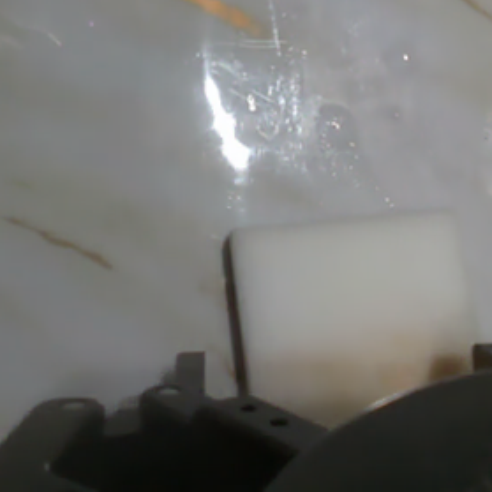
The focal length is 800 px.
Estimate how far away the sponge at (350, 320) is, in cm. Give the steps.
True size ≈ 6.7 cm
Endpoints: (241, 330), (471, 310)
Size in the image = √((471 − 241)² + (330 − 310)²) = 231 px
Distance from the camera = focal length × true size / size in the image = 800 × 6.7 / 231 = 23.2 cm
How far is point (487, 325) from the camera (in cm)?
25.9
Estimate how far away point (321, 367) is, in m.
0.23
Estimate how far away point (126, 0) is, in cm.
26.9
